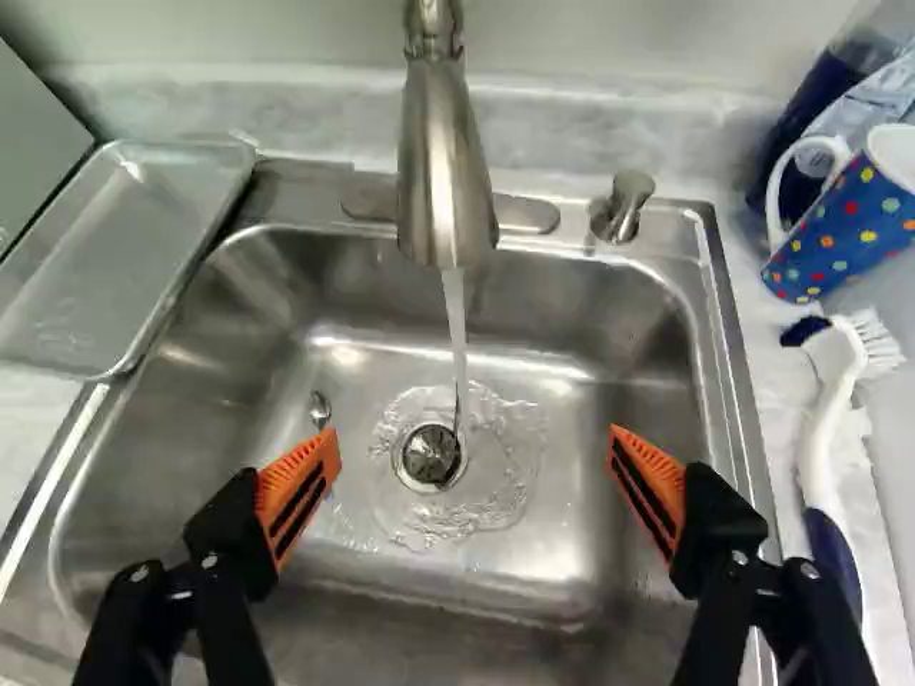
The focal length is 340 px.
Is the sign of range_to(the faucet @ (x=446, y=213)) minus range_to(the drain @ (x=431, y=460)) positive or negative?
negative
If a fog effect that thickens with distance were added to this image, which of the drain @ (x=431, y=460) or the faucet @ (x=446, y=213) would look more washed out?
the drain
